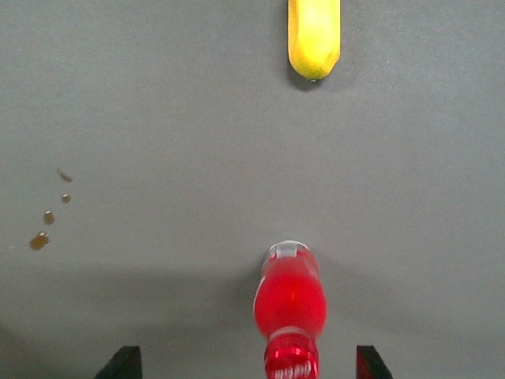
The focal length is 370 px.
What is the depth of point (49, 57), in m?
0.337
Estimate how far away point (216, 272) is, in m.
0.368
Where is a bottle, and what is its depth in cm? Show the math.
Pixel: (291, 298)
Opposite edges: (254, 316), (325, 316)
Span in the image = 325 − 254 = 71 px
True span ≈ 4.5 cm
Distance from the camera = focal length × true span ÷ span in the image = 370 × 4.5 ÷ 71 = 23.5 cm
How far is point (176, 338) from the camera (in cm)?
38.2
